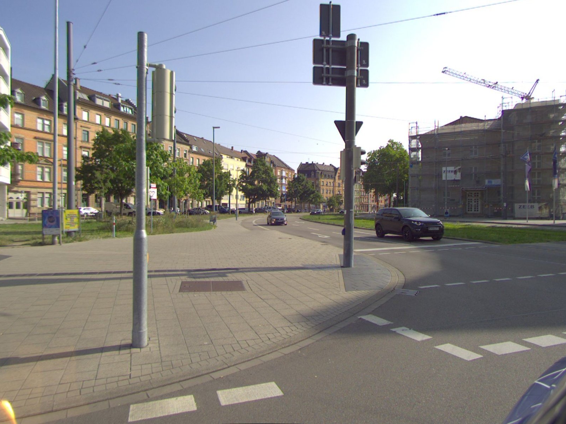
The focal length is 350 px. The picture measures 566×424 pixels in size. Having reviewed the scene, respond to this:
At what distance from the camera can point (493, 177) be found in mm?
51549

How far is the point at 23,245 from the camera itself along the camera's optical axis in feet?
38.2

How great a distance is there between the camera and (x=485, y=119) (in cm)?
5604

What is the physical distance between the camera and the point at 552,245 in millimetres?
14231

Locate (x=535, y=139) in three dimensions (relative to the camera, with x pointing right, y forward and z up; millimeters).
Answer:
(34267, 49703, 9485)

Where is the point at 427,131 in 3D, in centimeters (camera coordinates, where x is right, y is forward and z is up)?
(2285, 5701, 1235)

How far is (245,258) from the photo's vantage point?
34.2ft

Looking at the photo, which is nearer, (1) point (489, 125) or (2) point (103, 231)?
(2) point (103, 231)

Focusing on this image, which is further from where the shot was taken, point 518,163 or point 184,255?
point 518,163

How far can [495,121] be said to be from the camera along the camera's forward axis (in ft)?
180

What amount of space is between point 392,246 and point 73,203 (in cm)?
5661

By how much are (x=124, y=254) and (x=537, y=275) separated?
10808 millimetres

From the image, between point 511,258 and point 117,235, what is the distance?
15.3 m

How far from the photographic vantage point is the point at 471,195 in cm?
5444

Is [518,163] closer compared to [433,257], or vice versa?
[433,257]

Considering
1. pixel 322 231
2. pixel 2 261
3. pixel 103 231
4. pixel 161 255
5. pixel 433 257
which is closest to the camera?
pixel 2 261

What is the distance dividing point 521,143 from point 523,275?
50897 millimetres

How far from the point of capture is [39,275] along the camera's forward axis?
7160mm

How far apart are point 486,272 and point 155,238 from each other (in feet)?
41.7

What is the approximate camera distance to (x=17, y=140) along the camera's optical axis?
48.3 meters

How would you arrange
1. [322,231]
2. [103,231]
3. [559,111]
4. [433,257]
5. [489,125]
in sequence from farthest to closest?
[489,125] → [559,111] → [322,231] → [103,231] → [433,257]

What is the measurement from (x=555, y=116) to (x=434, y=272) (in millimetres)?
52858

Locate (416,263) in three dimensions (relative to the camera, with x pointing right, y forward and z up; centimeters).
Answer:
(395, 1068, -146)
